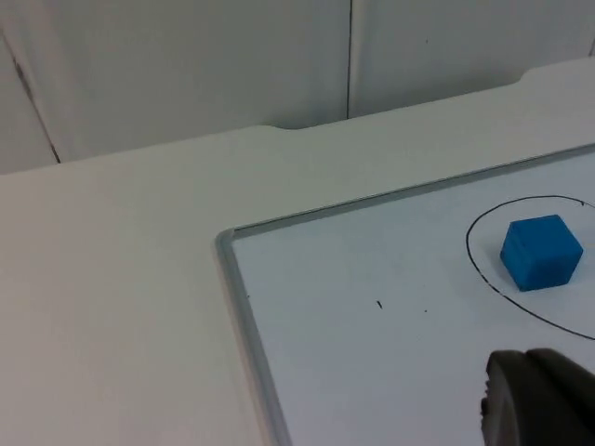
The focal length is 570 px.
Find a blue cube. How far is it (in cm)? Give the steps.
Location: (542, 253)
Edges: (535, 218), (547, 287)
Apparent size = sqrt((547 - 535)^2 + (287 - 218)^2) = 70 px
Physical size ≈ 6.8 cm
Depth = focal length * physical size / apparent size = 570 * 6.8 / 70 = 55.4 cm
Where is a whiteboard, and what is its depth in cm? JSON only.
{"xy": [375, 324], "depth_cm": 53.8}
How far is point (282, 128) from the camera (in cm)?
82.0
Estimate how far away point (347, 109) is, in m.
0.835
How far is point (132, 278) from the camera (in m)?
0.585
